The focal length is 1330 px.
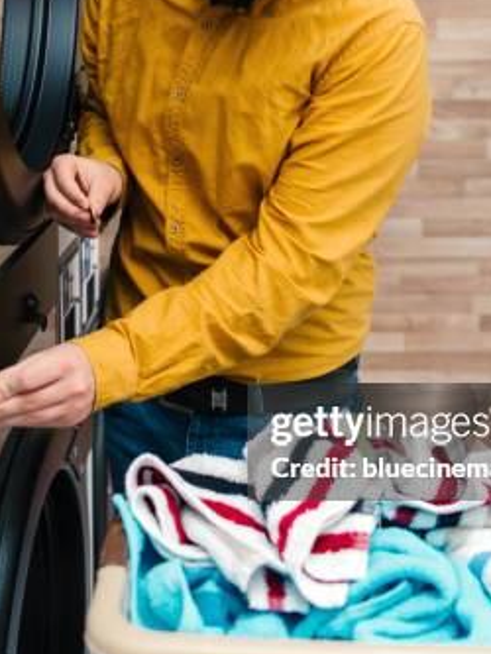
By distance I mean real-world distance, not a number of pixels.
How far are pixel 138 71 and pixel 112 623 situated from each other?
91 centimetres

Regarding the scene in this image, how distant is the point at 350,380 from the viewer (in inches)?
74.7

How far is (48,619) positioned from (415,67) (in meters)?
0.98

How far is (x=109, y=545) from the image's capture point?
1086mm

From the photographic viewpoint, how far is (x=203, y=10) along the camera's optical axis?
1612 millimetres

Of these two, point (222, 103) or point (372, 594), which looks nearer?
point (372, 594)

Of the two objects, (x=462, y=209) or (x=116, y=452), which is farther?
(x=462, y=209)

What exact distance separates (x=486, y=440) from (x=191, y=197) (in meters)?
0.58

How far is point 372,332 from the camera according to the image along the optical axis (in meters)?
3.42

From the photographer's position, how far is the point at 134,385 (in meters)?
1.36

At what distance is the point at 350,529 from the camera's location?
1.06 m

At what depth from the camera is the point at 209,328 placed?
1426 mm

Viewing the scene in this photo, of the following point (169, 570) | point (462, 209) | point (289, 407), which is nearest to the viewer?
point (169, 570)

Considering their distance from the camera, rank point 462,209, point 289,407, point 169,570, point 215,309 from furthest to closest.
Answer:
1. point 462,209
2. point 289,407
3. point 215,309
4. point 169,570

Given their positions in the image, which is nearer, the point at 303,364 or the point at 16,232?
the point at 16,232

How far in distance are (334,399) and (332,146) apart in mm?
409

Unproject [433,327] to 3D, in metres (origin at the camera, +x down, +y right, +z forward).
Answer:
(0.00, 0.48, 3.41)

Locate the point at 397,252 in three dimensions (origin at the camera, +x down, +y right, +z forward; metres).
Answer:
(-0.19, 0.39, 3.36)

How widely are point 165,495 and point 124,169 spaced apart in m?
0.72

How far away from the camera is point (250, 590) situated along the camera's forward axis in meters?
1.05

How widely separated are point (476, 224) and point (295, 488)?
2.33 m

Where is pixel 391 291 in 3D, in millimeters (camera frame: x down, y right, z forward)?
(-90, 373, 3383)

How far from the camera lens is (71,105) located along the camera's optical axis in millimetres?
1809
